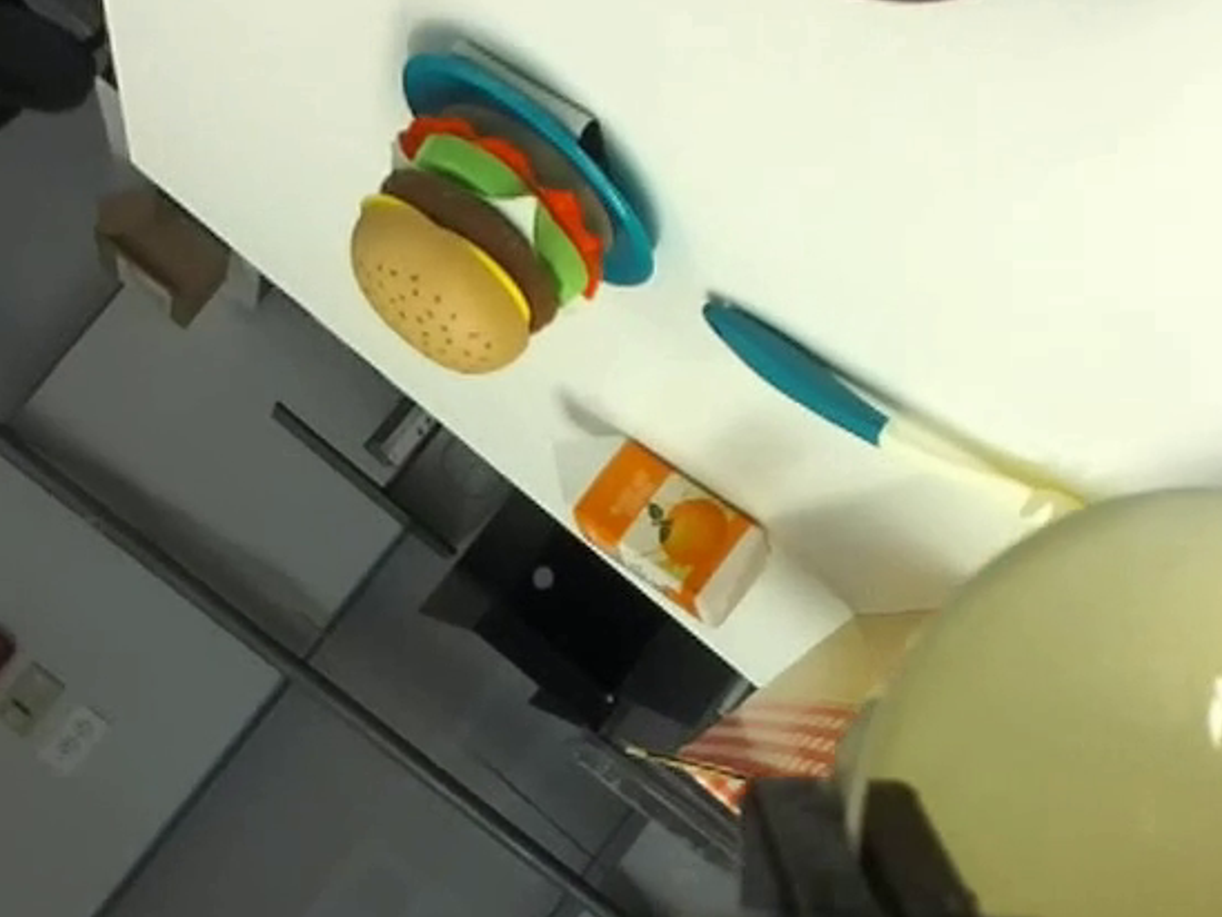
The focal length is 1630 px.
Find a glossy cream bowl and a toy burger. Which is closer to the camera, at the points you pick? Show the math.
Glossy cream bowl: at (1200, 728), depth ~ 19.8 cm
Toy burger: at (499, 228), depth ~ 48.4 cm
Compare the depths: 19.8 < 48.4
Closer to the camera: glossy cream bowl
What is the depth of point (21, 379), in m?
2.67
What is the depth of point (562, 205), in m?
0.49
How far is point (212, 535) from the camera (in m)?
2.76
